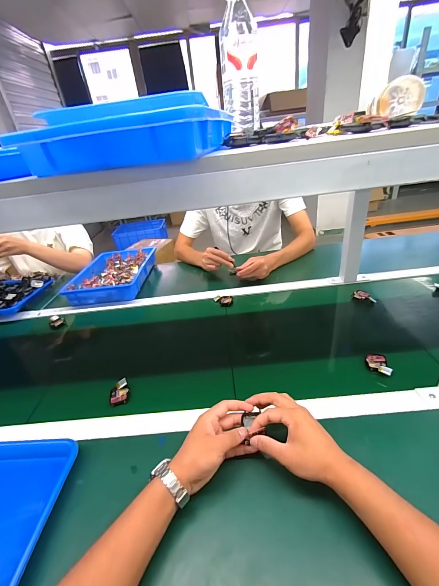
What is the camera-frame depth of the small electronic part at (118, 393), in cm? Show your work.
Edge pixels: (122, 378), (118, 405)
True size across the view ~ 5.7 cm
Apparent size = sqrt((122 - 118)**2 + (405 - 378)**2) = 27 px
Focal length ~ 270 px
Depth = focal length * true size / apparent size = 270 * 5.7 / 27 = 57.0 cm
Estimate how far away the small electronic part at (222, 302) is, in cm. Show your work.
Edge pixels: (213, 301), (233, 301)
True size across the view ~ 6.1 cm
Apparent size = 233 - 213 = 20 px
Depth = focal length * true size / apparent size = 270 * 6.1 / 20 = 82.3 cm
